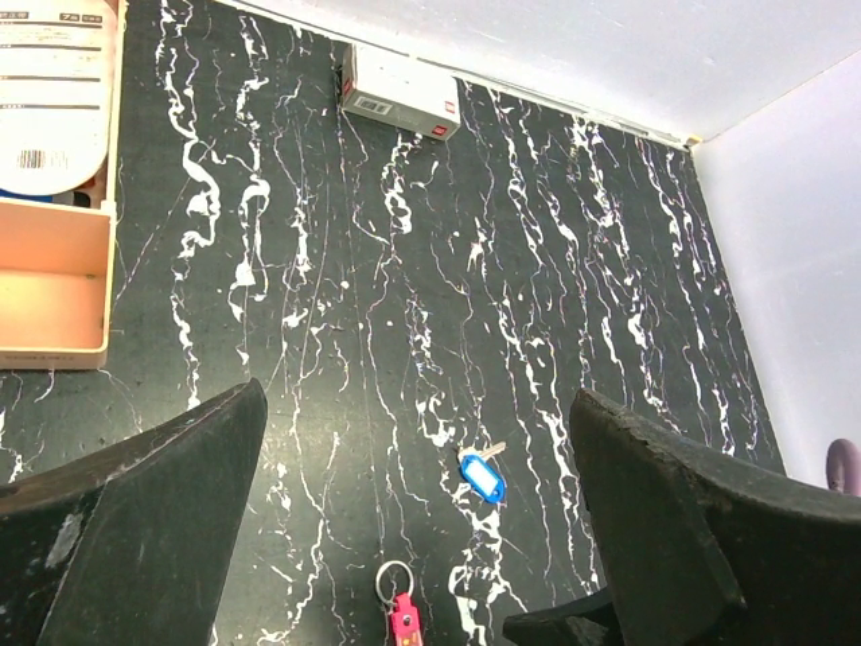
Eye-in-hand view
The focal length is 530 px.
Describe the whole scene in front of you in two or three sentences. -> I'm looking down at a black surface with white marble-like veins, bordered by white walls at the top and right. A pale orange plastic holder with a white printed item in it stands at the left, and a small white box with red marks lies by the far wall. Nearer to me are a key with a blue tag and a pink tag on a pale ring, with dark gripper jaws on either side.
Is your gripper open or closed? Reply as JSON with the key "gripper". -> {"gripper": "open"}
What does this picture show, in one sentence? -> It shows a black marble-patterned surface seen from above by a gripper camera, with a pale orange holder, a small white box, a key with a blue tag and a pink tag on a ring.
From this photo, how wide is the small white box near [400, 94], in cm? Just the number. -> 6
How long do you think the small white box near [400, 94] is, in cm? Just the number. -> 12
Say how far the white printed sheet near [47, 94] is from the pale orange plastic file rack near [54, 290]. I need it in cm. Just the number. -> 12
